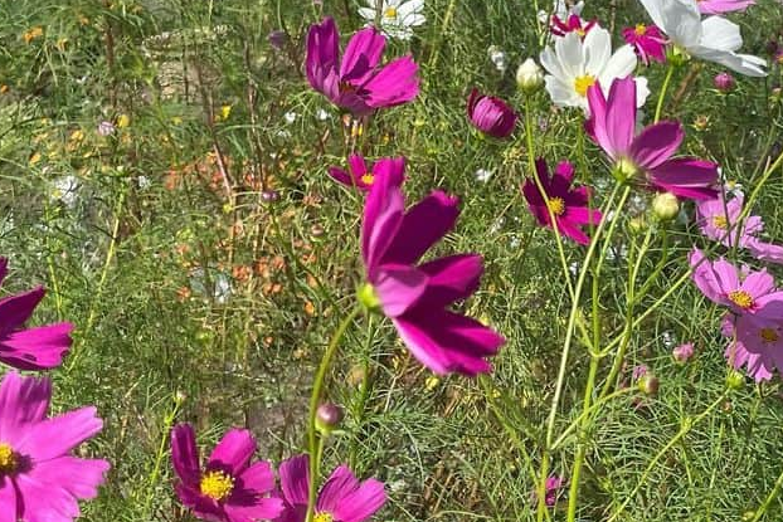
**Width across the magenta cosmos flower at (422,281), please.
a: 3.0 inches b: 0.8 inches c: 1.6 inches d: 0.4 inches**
a

